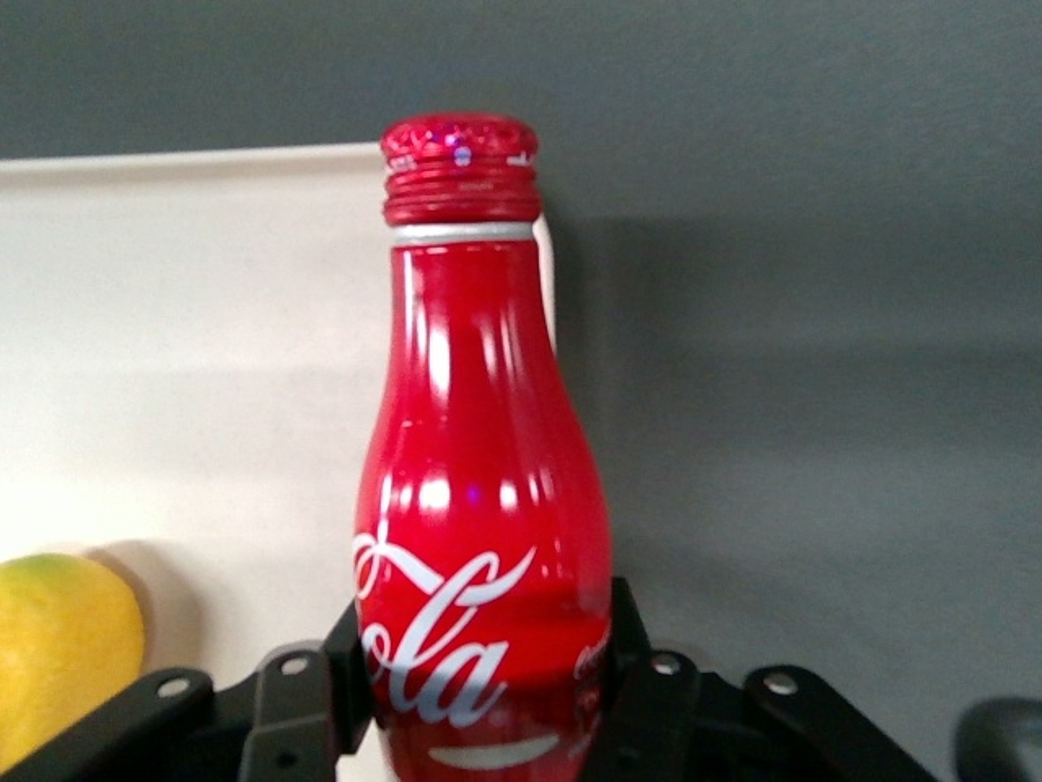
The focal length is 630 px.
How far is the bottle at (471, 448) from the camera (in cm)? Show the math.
Physical span ≈ 3.8 cm
Edge pixels: (370, 448), (588, 448)
Apparent span = 588 - 370 = 218 px
Distance from the camera = focal length × physical span / apparent span = 630 × 3.8 / 218 = 11.0 cm
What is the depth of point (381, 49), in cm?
18.5
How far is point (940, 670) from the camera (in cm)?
19.3
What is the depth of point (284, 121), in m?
0.188
